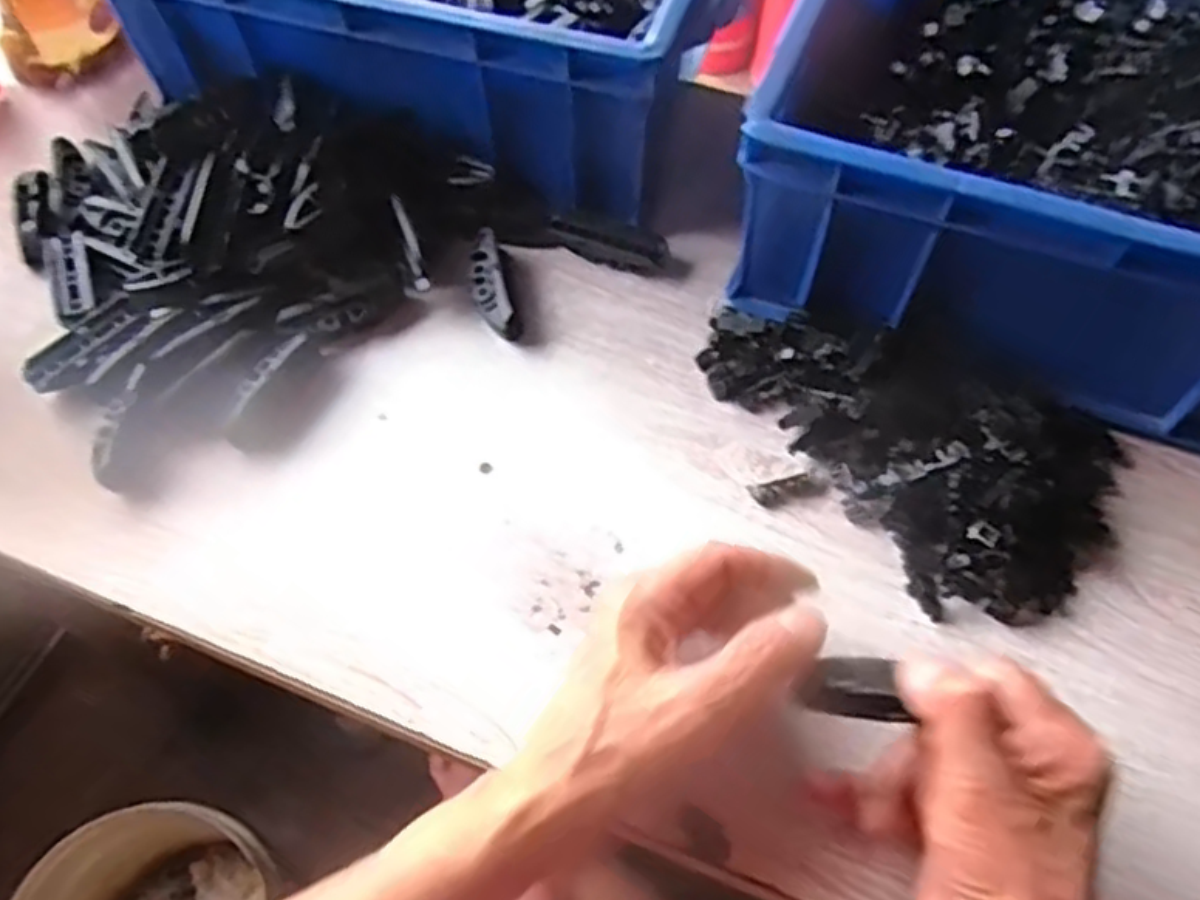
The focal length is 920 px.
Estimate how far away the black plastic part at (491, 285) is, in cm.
51.8
